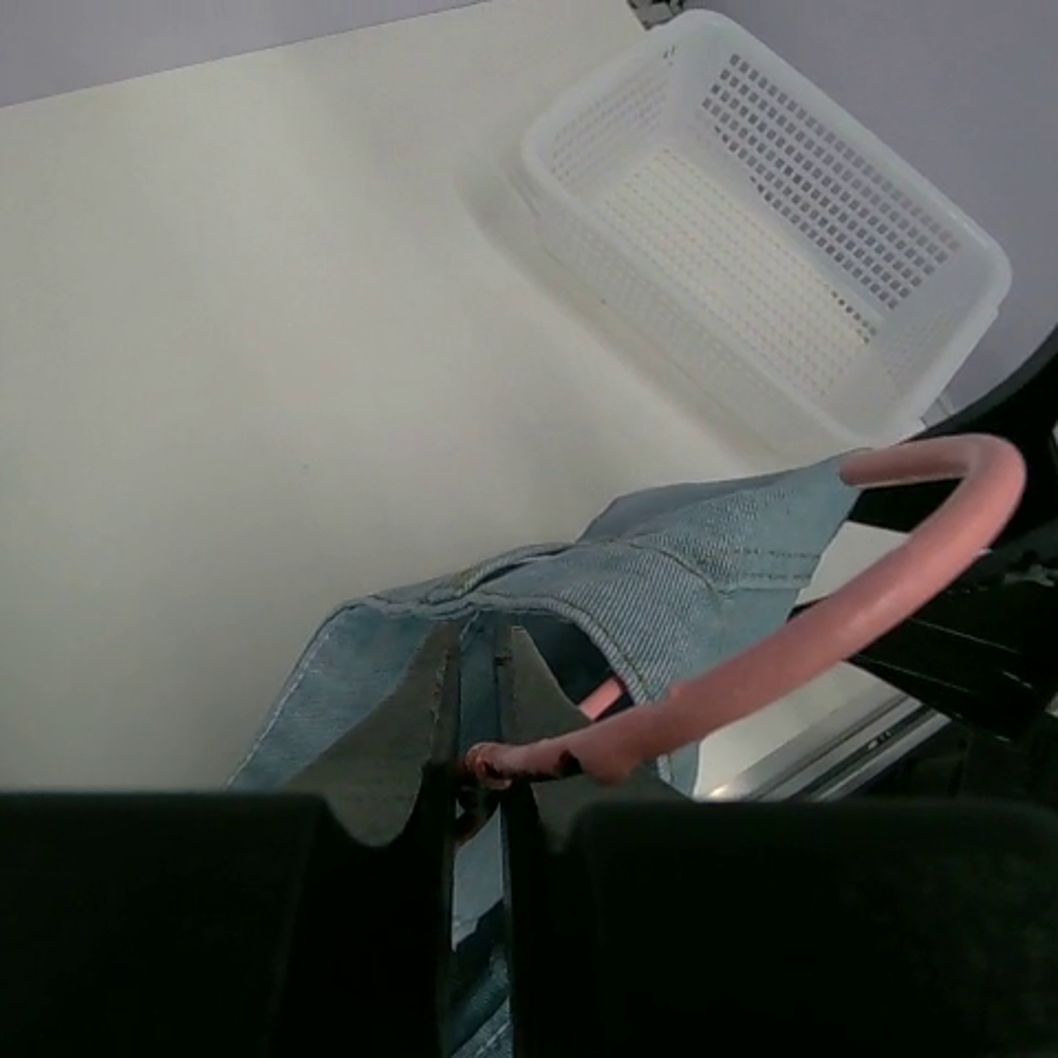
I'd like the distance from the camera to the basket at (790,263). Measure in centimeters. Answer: about 77.2 cm
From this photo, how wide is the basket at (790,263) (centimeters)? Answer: about 25.1 cm
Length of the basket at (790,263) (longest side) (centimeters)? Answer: about 35.3 cm
